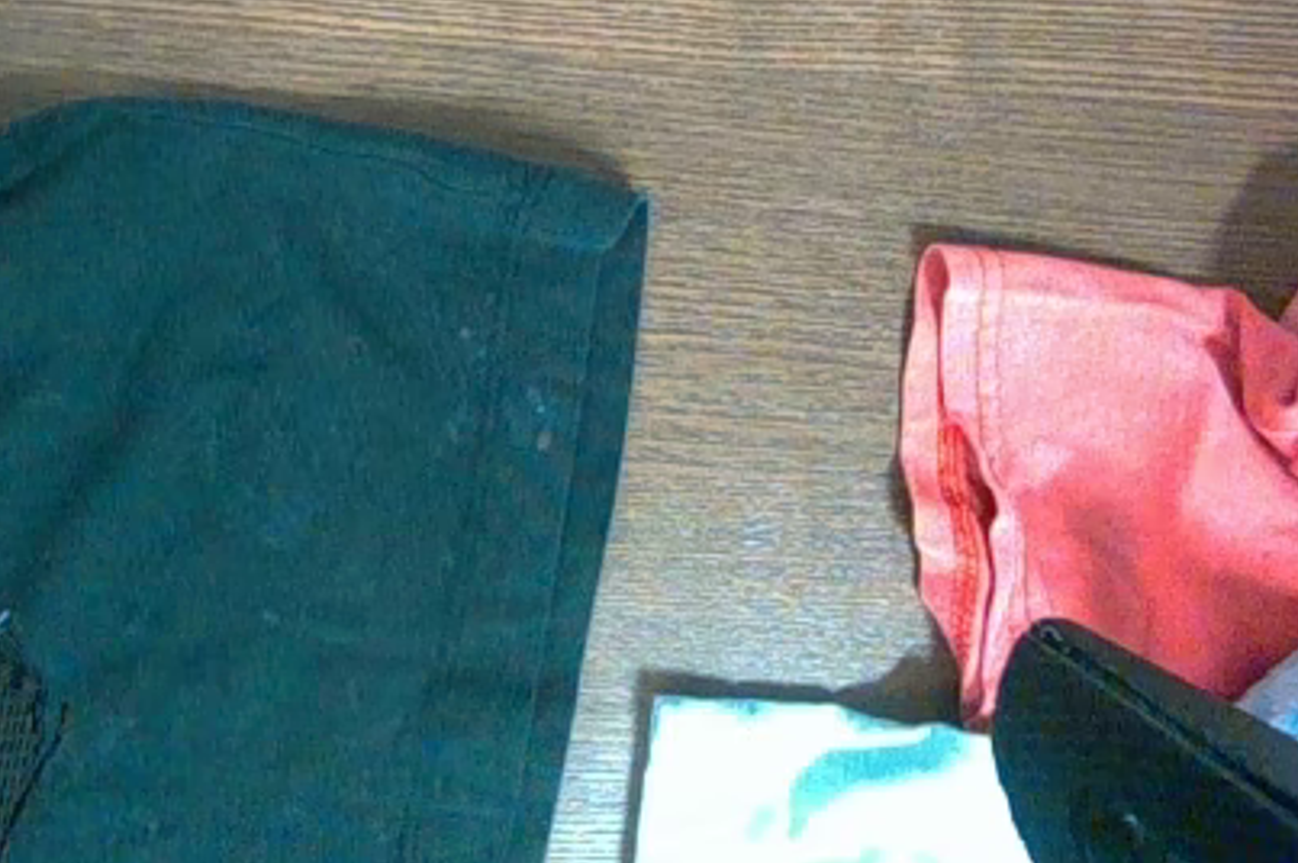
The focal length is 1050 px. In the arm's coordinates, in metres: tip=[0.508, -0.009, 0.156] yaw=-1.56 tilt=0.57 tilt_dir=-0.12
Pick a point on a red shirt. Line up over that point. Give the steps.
Red shirt: at (1138, 484)
Where the gripper would land: (462, 523)
Gap right in the picture ~ 0.169 m
Gap up in the picture ~ 0.009 m
Picture right, in the arm's axes = (cos(yaw), sin(yaw)) = (cos(-1.56), sin(-1.56)) = (0.011, -1.000)
Picture up, in the arm's axes = (-sin(yaw), cos(yaw)) = (1.000, 0.011)
Move = gap right * picture right + gap up * picture up = 0.169 * (0.011, -1.000) + 0.009 * (1.000, 0.011) = (0.011, -0.169) m
Goal = tip + move = (0.508, -0.009) + (0.011, -0.169) = (0.519, -0.178) m
Distance to move = sqrt(0.011**2 + (-0.169)**2) = 0.169 m
Already lined up (within 0.02 m)? 0.169 >= 0.02, so no
